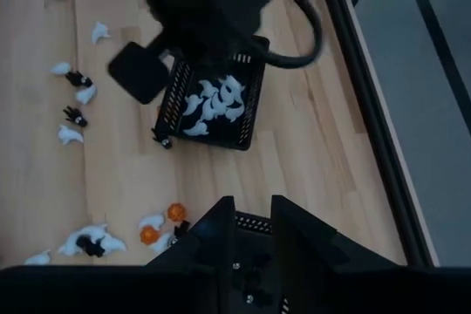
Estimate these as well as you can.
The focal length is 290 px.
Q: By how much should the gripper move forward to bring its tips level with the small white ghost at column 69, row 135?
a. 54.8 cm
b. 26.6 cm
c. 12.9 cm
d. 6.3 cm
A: b.
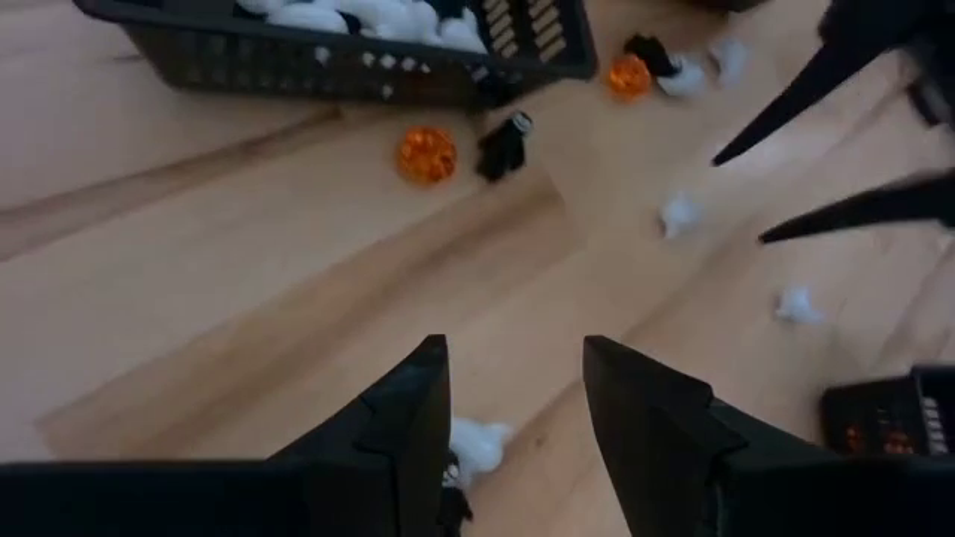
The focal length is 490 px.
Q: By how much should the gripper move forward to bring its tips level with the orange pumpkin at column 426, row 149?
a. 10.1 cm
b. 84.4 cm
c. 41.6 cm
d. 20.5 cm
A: a.
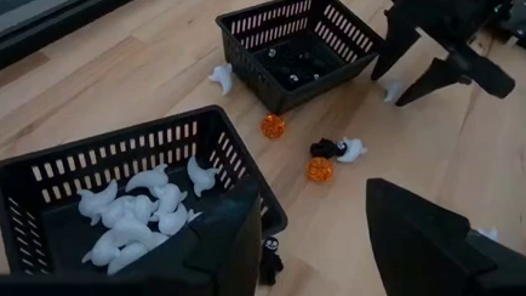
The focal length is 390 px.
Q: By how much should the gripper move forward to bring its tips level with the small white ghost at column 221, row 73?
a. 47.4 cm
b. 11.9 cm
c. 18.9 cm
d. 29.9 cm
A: d.
